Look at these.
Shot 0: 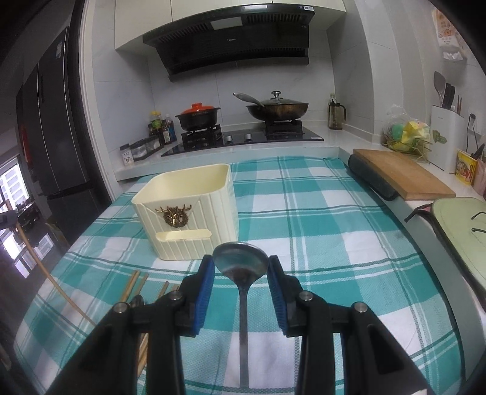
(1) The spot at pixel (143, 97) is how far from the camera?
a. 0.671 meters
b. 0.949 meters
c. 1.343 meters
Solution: b
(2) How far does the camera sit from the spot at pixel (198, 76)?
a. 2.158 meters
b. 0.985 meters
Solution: b
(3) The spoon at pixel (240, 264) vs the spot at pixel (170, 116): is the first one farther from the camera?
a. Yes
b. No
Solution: b
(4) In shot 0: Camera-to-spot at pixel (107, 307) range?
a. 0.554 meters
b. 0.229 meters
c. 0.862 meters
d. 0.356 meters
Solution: b
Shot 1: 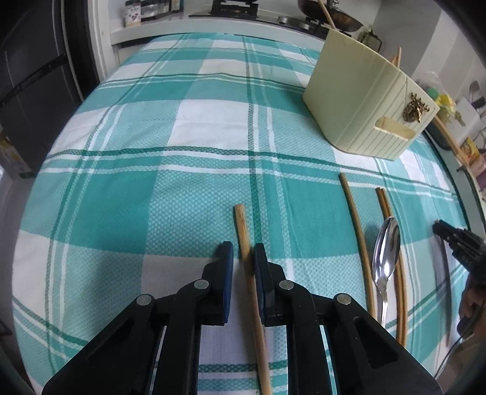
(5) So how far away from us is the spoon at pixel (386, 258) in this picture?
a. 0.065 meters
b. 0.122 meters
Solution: b
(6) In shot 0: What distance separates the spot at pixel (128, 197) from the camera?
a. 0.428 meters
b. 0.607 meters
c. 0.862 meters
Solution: b
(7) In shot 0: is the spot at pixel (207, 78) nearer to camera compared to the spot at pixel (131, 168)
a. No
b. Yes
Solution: a
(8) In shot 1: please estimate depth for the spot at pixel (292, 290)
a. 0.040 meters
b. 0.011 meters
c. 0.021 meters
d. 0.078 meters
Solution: d
